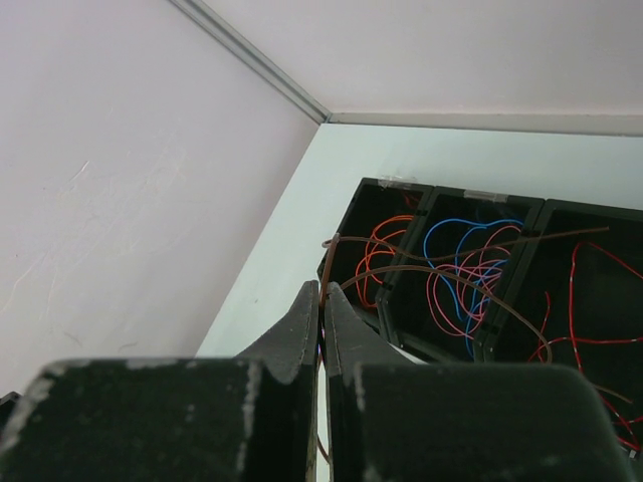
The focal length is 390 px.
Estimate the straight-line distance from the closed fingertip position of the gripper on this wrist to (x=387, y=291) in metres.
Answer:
0.280

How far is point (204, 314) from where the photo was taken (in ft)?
2.751

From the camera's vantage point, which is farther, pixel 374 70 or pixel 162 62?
pixel 162 62

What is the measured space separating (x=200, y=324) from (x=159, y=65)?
51.0 centimetres

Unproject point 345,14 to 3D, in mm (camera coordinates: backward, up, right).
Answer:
(-493, 290, 24)

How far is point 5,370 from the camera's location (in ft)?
2.164

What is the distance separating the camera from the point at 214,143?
75.3 cm

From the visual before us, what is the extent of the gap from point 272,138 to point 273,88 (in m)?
0.097

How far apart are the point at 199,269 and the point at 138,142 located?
0.891ft

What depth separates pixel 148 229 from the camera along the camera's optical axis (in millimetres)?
729

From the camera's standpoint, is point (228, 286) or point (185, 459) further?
point (228, 286)

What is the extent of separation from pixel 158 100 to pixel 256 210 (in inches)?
11.05

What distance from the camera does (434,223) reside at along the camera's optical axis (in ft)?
1.399

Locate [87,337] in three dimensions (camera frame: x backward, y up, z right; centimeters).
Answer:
(-72.1, -17.5, -44.1)

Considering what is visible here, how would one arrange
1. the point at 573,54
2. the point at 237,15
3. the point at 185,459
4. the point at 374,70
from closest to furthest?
the point at 185,459 → the point at 573,54 → the point at 374,70 → the point at 237,15

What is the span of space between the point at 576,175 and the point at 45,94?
2.396ft

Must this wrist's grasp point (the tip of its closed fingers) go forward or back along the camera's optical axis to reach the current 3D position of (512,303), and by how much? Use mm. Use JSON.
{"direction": "forward", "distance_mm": 173}

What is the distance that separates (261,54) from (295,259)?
1.283ft

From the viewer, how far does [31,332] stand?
26.23 inches

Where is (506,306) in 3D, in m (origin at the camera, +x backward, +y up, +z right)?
(-0.322, -0.052, 0.149)

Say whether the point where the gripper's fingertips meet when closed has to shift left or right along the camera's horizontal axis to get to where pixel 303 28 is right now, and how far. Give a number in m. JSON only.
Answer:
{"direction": "left", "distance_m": 0.031}

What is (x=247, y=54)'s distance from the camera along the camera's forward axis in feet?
2.382

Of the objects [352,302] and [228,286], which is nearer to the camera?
[352,302]

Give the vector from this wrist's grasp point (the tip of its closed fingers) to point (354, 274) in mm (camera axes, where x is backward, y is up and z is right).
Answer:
(-395, -26, 40)

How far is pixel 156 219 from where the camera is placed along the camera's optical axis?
0.733 metres

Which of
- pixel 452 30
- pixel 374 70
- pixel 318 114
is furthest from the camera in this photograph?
pixel 318 114

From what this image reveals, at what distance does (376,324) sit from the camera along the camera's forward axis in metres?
0.460
